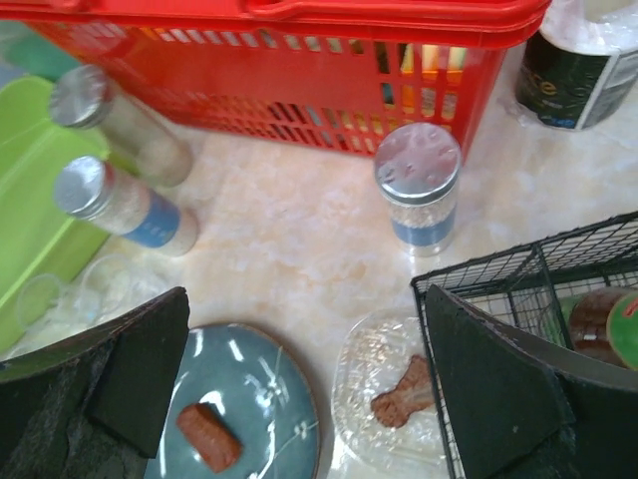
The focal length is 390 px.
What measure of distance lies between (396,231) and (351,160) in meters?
0.136

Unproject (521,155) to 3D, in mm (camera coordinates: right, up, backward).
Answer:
(204, 88, -390)

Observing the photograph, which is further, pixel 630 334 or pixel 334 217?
pixel 334 217

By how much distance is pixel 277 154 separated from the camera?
47.3 cm

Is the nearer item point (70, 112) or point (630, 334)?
point (630, 334)

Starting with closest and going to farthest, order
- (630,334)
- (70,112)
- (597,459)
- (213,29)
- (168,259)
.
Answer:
(597,459), (630,334), (213,29), (70,112), (168,259)

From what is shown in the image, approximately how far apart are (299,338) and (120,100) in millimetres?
300

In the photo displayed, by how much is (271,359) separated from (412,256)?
173 mm

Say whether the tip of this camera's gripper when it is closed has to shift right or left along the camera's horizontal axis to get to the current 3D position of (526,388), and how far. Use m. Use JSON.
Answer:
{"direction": "right", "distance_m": 0.047}

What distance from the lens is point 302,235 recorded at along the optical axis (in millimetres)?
434

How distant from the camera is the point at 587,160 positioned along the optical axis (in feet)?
1.216

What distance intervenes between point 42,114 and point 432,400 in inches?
25.71

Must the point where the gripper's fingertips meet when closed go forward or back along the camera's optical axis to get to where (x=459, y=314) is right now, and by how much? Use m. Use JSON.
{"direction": "back", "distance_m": 0.032}

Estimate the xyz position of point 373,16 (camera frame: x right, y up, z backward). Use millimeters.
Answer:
(27, 114, -195)

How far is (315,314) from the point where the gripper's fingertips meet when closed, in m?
0.261

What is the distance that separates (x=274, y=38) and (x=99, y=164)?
0.200 m

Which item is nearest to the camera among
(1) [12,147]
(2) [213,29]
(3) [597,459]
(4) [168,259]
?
(3) [597,459]

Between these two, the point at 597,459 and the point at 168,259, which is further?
the point at 168,259

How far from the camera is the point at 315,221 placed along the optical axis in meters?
0.434

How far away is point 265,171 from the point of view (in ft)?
1.549

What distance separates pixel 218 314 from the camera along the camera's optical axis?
1.429ft

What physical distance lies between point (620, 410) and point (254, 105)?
37.5cm

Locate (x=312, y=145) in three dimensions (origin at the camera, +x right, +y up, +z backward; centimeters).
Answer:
(-0.7, 11.0, -44.0)

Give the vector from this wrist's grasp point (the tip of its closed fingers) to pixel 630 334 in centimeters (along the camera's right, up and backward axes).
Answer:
(14.3, -2.1, -2.4)

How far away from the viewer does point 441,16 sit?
18.2 cm

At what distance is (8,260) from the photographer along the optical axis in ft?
1.808

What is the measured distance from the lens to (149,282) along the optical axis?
474mm
